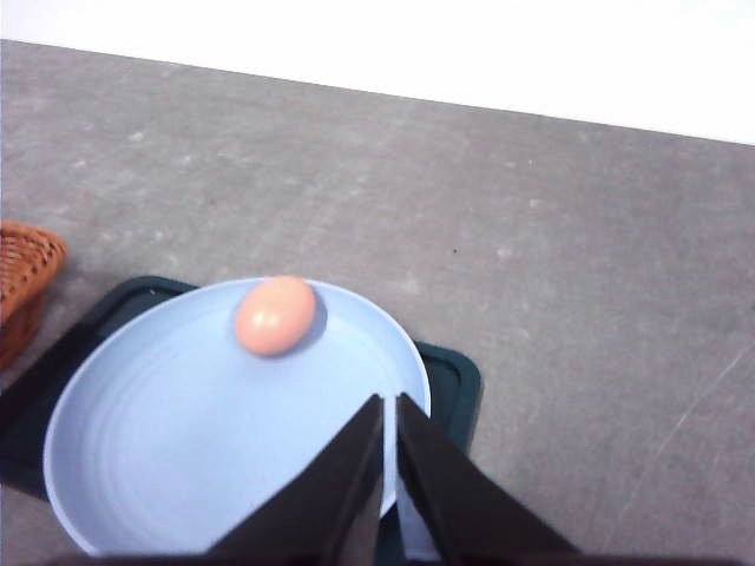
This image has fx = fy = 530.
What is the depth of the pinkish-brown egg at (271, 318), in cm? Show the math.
Real size ≈ 5.6 cm
Edge pixels: (244, 346), (307, 283)
Size in the image = √((307 - 244)² + (346 - 283)²) = 89 px
Distance from the camera = focal length × real size / size in the image = 530 × 5.6 / 89 = 33.3 cm
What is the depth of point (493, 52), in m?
0.607
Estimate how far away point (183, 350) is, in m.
0.340
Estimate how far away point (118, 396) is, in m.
0.309
